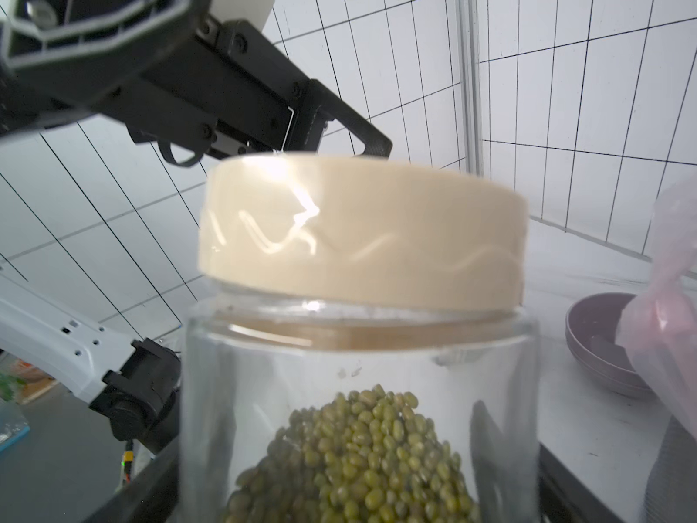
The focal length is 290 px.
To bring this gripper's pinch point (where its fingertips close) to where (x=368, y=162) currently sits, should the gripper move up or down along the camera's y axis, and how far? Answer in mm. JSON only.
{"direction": "up", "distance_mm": 66}

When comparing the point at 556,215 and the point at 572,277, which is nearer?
the point at 572,277

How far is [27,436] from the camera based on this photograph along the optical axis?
567mm

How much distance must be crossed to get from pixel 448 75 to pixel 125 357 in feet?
2.545

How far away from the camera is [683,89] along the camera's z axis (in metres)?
0.370

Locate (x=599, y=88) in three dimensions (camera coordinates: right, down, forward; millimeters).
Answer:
(405, -260, 458)

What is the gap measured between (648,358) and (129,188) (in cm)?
70.3

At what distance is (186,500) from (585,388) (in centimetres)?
41.6

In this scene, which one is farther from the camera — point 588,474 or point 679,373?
point 588,474

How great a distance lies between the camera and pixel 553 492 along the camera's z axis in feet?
0.210

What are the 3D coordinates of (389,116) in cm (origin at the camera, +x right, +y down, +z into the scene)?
(9.3, -30.6, 66.0)

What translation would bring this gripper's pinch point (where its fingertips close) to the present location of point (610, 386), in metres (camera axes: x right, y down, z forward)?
(0.280, 0.075, 0.212)

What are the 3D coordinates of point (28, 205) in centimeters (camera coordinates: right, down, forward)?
(-53.9, -8.9, 51.0)

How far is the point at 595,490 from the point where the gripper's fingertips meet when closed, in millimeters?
311

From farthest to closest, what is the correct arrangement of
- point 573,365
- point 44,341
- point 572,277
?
1. point 572,277
2. point 573,365
3. point 44,341

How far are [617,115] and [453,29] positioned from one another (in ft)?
1.228

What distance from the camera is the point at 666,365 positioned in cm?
12.4

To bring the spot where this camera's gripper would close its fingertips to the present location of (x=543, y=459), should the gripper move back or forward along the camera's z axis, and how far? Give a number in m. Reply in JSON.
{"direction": "back", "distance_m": 0.024}

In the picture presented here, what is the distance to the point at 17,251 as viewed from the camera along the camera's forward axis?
52.9cm

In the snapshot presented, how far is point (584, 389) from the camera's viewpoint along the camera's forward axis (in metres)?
0.329

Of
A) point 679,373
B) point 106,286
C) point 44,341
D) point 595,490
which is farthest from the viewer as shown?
point 106,286

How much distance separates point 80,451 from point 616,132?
1.003 m

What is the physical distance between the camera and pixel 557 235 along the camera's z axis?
0.566 meters

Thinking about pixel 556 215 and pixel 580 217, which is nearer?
pixel 580 217

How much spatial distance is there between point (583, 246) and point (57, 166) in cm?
92.4

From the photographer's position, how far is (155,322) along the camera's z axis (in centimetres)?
65.5

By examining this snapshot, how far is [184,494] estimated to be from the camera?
0.225ft
